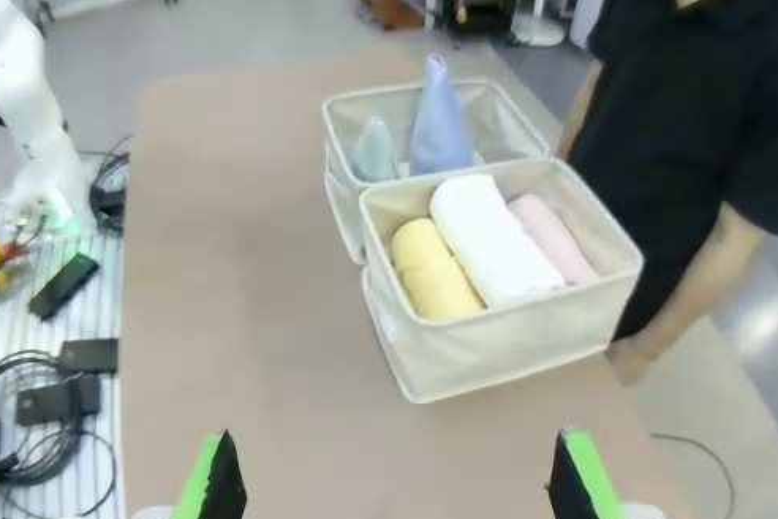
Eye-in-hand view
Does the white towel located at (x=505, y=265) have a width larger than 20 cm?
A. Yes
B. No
B. No
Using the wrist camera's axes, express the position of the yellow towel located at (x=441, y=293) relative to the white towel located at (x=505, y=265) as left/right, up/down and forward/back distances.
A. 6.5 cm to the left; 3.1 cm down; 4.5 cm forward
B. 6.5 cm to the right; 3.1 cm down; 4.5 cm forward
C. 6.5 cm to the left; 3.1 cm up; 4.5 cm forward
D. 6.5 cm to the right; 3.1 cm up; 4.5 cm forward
A. 6.5 cm to the left; 3.1 cm down; 4.5 cm forward
